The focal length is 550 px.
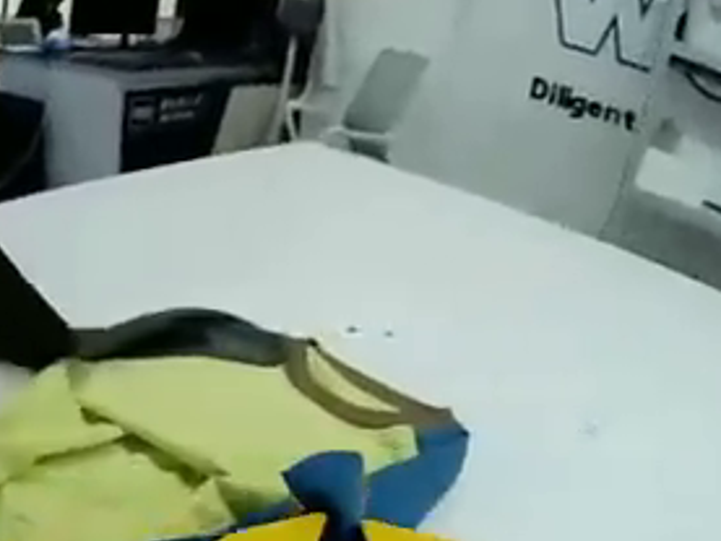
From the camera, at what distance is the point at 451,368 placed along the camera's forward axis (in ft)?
1.563

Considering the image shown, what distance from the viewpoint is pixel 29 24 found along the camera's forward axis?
2.459 m

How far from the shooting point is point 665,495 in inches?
14.17

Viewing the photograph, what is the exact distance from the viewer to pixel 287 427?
356mm

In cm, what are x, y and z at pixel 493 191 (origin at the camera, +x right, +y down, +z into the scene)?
(65.8, -38.9, 264.5)

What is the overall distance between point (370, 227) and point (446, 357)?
11.79 inches

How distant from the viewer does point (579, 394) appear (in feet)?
1.556

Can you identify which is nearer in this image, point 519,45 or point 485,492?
point 485,492

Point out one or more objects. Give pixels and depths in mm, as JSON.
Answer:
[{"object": "blue sleeve", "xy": [402, 477], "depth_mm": 316}]

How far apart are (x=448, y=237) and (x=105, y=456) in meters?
0.576

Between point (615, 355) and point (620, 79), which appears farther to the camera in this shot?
point (620, 79)

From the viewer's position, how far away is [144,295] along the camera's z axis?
483 millimetres

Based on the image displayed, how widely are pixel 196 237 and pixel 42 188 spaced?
2.189 metres

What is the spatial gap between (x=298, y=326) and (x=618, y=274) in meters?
0.544

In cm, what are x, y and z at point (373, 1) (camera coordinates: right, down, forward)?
(7.8, -125.9, 235.9)

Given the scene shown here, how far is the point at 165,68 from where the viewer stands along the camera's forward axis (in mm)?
2089

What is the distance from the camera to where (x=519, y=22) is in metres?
2.346

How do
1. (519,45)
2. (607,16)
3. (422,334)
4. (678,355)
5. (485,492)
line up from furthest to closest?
(519,45)
(607,16)
(678,355)
(422,334)
(485,492)
